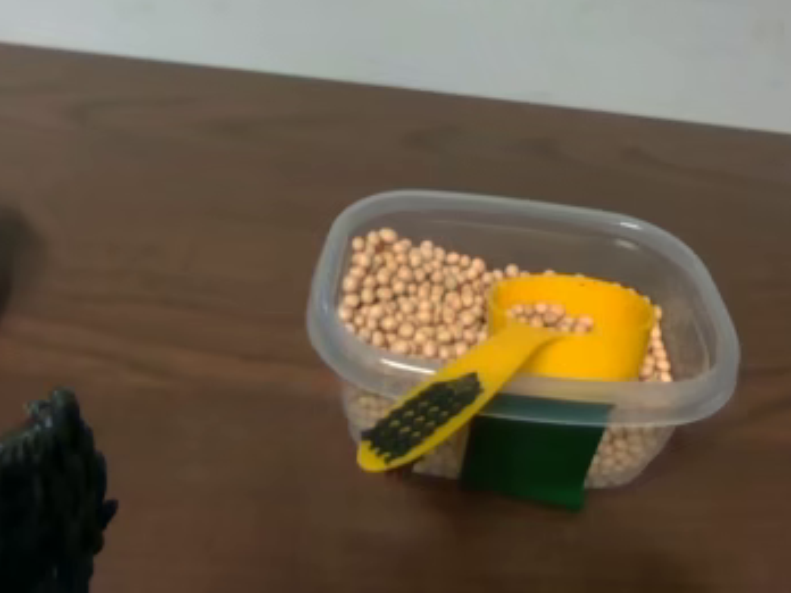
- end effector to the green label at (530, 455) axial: 14 cm
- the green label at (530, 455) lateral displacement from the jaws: 3 cm right
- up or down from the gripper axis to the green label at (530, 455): down
